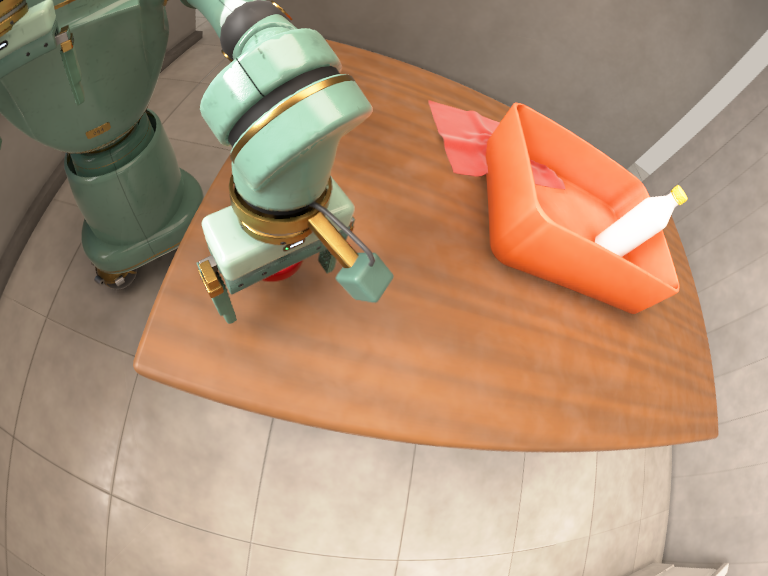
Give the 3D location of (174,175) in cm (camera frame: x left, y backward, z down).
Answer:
(62.3, -83.0, -33.5)

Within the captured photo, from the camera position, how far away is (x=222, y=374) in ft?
1.04

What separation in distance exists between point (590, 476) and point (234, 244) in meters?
1.76

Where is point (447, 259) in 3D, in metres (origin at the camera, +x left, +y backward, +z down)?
(-0.089, -0.467, -0.040)

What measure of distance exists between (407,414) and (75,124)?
0.81m

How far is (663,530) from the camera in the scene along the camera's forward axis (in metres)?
1.20

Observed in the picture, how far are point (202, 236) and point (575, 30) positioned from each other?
2.68 meters

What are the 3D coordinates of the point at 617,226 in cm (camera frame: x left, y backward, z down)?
(-45.2, -53.7, -11.9)

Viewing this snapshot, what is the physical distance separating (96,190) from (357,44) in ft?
7.34

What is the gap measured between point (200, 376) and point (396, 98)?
1.966 feet

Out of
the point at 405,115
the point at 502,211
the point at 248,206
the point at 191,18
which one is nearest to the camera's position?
the point at 248,206

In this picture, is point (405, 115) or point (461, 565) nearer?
point (405, 115)

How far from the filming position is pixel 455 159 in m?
0.57

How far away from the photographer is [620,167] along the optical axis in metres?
0.58

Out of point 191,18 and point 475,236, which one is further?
point 191,18

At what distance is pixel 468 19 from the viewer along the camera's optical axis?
1.78 m

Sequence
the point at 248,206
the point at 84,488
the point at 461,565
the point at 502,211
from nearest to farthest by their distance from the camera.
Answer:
the point at 248,206, the point at 502,211, the point at 84,488, the point at 461,565

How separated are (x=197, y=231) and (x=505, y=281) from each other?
435 millimetres

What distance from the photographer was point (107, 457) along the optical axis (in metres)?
0.75

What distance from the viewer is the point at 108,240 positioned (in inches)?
30.56

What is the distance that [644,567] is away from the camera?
41.61 inches

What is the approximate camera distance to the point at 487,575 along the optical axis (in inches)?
36.69

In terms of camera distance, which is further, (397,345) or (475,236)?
(475,236)
